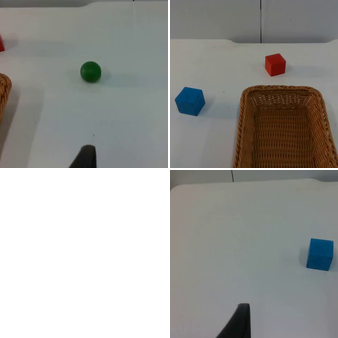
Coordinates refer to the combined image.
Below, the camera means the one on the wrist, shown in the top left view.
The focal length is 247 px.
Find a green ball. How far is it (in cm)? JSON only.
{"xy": [90, 71], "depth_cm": 50.1}
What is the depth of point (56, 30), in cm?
64.6
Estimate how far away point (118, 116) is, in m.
0.469
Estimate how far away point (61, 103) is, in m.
0.491
